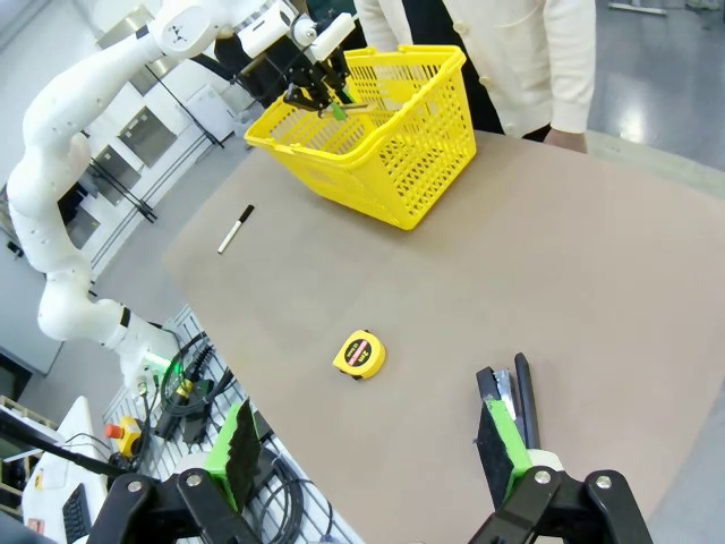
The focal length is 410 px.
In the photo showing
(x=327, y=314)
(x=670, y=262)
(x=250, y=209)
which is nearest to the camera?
(x=670, y=262)

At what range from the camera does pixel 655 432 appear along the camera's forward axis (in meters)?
0.309

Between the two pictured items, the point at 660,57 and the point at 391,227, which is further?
the point at 660,57

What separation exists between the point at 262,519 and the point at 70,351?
4.189 meters

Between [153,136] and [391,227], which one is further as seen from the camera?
[153,136]

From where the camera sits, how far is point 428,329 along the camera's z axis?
0.515 m

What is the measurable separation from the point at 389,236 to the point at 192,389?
600 millimetres

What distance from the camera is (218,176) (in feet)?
12.025

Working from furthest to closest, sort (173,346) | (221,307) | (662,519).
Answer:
1. (173,346)
2. (221,307)
3. (662,519)

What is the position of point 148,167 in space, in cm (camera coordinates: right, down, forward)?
(-232.7, -124.7, 394.9)

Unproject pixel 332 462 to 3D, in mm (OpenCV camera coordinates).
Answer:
(-37, 224, 474)

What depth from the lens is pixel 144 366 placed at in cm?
92.2

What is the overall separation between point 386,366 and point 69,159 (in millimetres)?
677

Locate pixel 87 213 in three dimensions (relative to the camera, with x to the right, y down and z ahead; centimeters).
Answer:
(-301.5, -74.7, 377.0)

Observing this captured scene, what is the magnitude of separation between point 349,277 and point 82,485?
0.934 m

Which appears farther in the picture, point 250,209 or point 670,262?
point 250,209

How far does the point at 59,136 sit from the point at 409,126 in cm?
58.6

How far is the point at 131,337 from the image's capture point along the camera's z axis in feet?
2.966

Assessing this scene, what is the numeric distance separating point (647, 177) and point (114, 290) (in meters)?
4.213

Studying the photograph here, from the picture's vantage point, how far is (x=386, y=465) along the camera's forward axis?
43.9 cm

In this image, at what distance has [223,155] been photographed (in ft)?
12.820

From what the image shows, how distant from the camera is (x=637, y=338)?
37.0 cm

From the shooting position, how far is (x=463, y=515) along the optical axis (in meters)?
0.365
